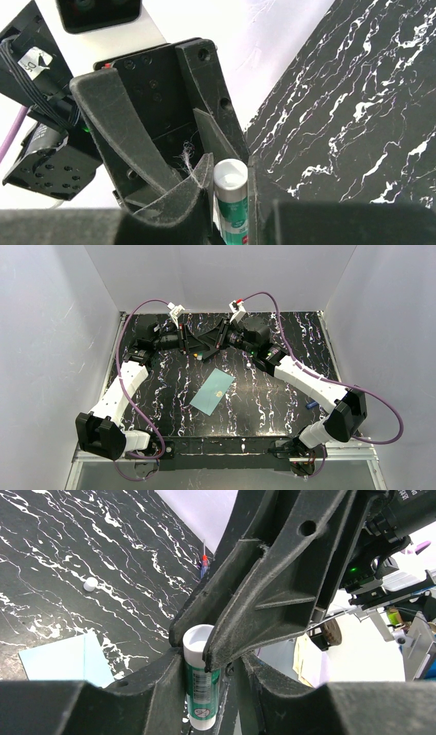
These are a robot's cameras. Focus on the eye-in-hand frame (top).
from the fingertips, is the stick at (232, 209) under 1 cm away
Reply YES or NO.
NO
